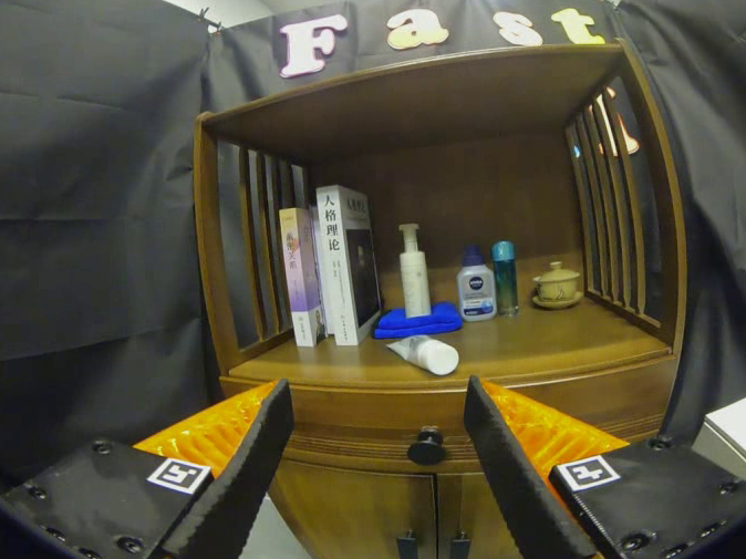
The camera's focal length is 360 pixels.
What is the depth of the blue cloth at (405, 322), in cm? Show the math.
Real size ≈ 12.7 cm
Edges: (377, 326), (459, 315)
Size in pixels = √((459 − 377)² + (326 − 315)²) = 83 px
Depth = focal length × real size ÷ size in pixels = 360 × 12.7 ÷ 83 = 55.1 cm
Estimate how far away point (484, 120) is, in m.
0.546
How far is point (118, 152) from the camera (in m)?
0.795
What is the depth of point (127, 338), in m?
0.734
